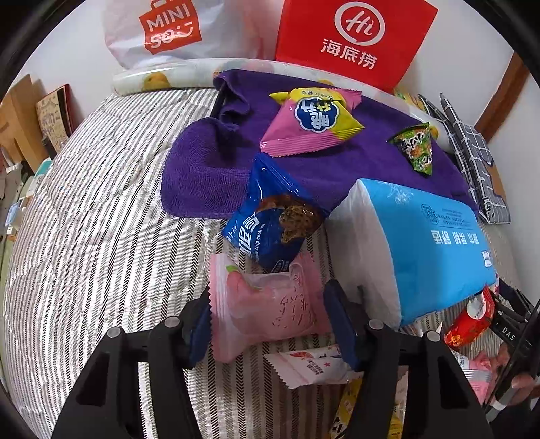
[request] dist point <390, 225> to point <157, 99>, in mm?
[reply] 317 mm
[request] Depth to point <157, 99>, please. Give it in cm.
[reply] 21.8 cm
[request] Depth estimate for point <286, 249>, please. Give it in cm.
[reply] 11.3 cm
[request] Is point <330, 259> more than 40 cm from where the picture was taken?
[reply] Nope
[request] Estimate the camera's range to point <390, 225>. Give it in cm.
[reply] 9.6 cm
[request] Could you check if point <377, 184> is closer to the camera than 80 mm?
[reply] Nope
